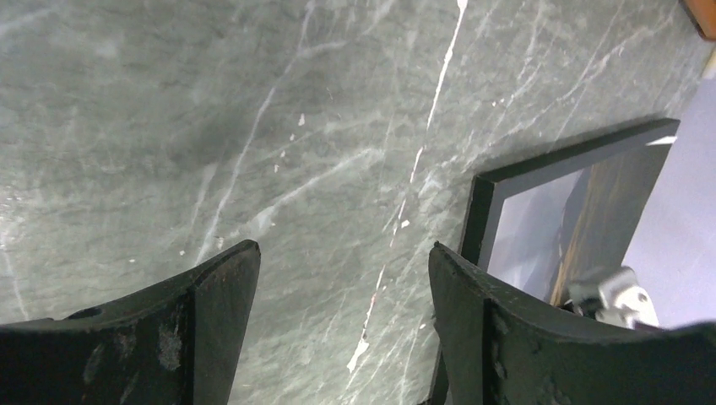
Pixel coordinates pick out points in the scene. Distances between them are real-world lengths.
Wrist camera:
### Judging from the image, how far is the spot at column 213, row 375 from the spot at column 59, row 40?
around 13.2 cm

### What's the camera depth reading for the spot at column 662, row 76?
around 48.0 cm

### depth check: the spot at column 213, row 375 vs the spot at column 383, row 180, which is farther
the spot at column 383, row 180

### Which is farther out, the spot at column 493, row 226 or the spot at column 99, row 196?
the spot at column 493, row 226

### Given the spot at column 59, row 40 and the spot at column 89, row 288, return the one closer to the camera.
the spot at column 59, row 40

### Distance, the spot at column 383, row 180 to the spot at column 662, row 76?
around 47.2 cm

### Measure how far the spot at column 493, row 226 and the spot at column 89, row 288 are from each other.
around 29.5 cm

